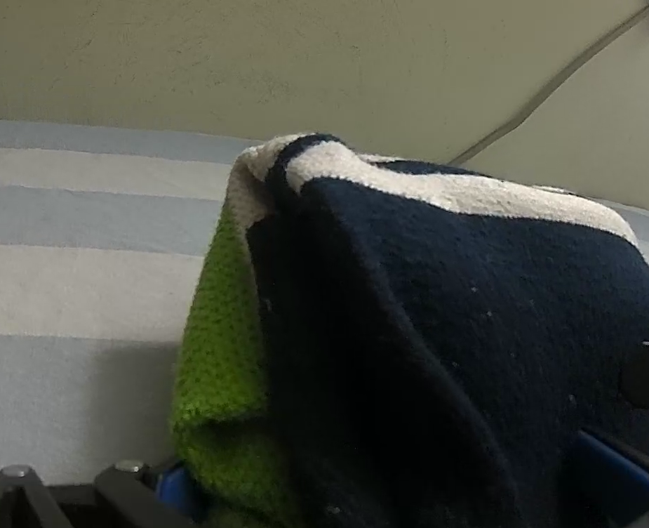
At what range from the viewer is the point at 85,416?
147mm

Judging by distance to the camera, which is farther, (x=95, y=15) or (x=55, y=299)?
(x=95, y=15)

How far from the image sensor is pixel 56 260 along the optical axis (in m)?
0.208

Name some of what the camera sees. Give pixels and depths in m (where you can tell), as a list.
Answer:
- navy knit sweater (457,320)
- striped bed (14,265): 0.197 m

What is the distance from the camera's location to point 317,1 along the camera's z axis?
1.175ft

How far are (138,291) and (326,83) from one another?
0.842 ft

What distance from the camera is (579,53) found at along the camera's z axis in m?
0.441

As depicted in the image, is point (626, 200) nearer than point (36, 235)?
No

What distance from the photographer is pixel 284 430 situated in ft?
0.379

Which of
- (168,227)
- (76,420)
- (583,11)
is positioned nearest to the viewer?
(76,420)

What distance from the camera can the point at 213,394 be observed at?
12.2cm

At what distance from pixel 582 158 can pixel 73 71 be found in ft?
1.641

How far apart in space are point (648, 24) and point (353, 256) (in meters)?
0.519

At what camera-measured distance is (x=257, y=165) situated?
14.7 cm

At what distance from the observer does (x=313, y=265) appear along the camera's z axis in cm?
13.0

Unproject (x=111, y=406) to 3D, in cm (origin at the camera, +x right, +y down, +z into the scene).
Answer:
(-6.9, 4.3, 15.3)

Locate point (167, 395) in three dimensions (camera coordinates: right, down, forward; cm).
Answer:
(-5.2, 4.2, 16.4)

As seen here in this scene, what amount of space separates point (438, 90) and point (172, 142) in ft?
0.738
